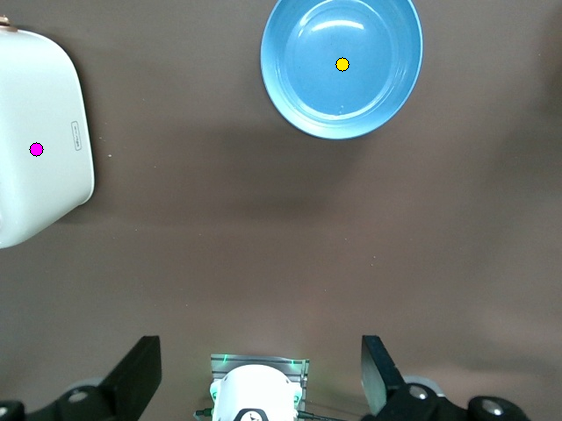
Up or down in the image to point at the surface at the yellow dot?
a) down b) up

b

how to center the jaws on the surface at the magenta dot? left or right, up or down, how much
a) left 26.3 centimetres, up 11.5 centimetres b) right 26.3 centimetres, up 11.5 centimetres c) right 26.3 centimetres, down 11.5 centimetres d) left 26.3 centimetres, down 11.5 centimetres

a

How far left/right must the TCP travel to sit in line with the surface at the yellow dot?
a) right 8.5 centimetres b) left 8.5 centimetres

a

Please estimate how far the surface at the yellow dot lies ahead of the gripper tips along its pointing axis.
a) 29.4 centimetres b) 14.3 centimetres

a

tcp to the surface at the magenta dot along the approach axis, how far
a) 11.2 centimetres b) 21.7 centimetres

b

